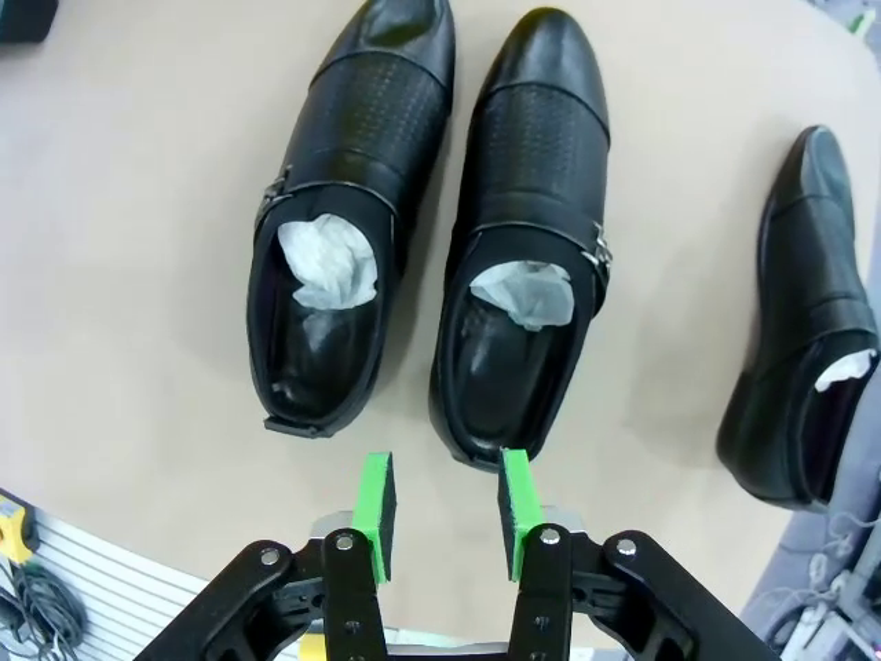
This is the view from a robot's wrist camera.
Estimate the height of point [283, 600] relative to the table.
9.2 in
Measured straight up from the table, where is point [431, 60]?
1.5 in
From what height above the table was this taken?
12.3 in
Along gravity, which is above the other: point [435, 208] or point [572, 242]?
Point [572, 242]
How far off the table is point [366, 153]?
2.9 in
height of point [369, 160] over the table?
3.1 in
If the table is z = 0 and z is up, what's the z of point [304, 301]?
2.4 in
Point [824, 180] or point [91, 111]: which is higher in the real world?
Point [824, 180]
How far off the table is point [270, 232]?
3.3 in
